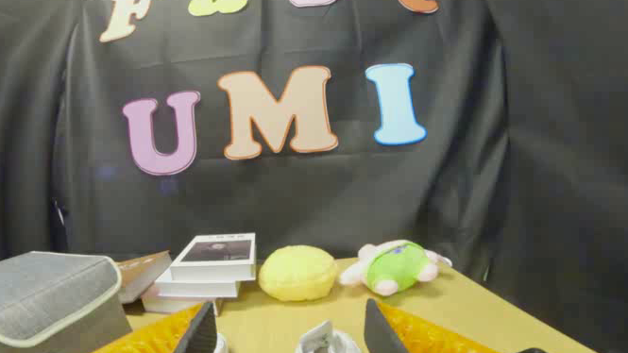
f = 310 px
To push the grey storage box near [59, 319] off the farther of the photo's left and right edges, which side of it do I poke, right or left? Left
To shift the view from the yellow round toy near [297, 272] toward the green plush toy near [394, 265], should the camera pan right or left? Right
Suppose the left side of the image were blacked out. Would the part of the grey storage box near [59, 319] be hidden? Yes
